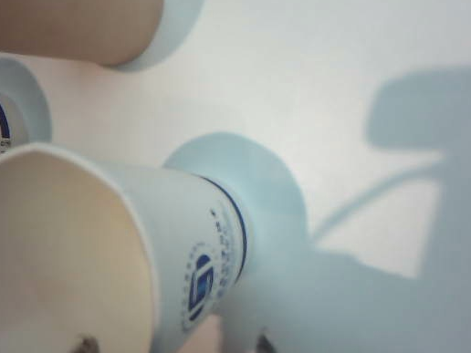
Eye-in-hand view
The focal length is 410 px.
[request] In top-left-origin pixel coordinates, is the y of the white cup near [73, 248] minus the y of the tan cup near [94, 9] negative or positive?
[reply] Positive.
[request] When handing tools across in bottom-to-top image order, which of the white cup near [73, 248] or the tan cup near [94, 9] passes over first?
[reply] The white cup.
